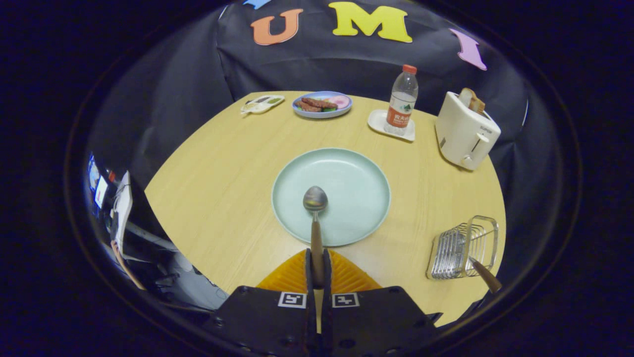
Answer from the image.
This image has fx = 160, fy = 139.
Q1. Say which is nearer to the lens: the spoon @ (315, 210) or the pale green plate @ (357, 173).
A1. It looks like the spoon is nearer.

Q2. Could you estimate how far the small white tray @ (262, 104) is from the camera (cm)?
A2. Roughly 55.0 centimeters from the viewpoint.

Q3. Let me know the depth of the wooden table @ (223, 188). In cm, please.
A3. Somewhere near 31.4 centimeters.

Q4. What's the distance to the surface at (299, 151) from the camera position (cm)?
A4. I'd say 37.5 centimeters.

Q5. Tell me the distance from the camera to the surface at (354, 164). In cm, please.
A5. That's 32.1 centimeters.

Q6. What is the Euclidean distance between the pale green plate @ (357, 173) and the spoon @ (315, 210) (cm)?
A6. I get 12.8 centimeters.

